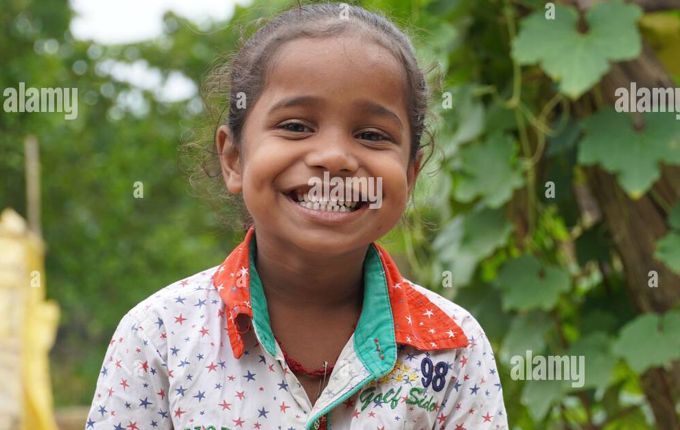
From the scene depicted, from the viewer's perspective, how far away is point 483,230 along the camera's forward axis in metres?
2.47

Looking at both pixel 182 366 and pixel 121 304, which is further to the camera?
pixel 121 304

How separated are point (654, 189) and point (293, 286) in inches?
52.1

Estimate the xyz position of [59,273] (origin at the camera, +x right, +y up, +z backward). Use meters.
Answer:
(-3.26, -0.68, -11.14)

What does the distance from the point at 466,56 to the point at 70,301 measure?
9.69 meters

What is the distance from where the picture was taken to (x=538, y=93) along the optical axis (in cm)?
261

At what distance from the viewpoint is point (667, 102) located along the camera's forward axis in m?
2.34

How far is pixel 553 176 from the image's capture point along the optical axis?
2.59 metres

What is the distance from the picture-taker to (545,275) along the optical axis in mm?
2447

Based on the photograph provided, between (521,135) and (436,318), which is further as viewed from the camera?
(521,135)

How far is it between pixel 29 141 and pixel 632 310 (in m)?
6.24

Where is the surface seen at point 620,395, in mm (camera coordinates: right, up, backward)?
(914, -589, -3115)

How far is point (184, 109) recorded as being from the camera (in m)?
11.2

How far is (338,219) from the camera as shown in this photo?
1301 mm

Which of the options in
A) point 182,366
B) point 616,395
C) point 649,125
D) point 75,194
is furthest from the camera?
point 75,194

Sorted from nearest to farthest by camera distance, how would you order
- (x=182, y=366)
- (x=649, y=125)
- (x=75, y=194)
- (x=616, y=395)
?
(x=182, y=366), (x=649, y=125), (x=616, y=395), (x=75, y=194)

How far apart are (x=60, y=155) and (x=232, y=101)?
32.6 feet

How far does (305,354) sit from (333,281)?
0.12m

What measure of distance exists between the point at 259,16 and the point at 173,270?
32.6 ft

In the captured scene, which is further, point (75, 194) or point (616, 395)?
point (75, 194)

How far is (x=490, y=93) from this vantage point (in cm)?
257

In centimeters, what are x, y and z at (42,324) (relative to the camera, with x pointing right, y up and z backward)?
(-210, -77, -677)

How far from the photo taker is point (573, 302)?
2614 mm
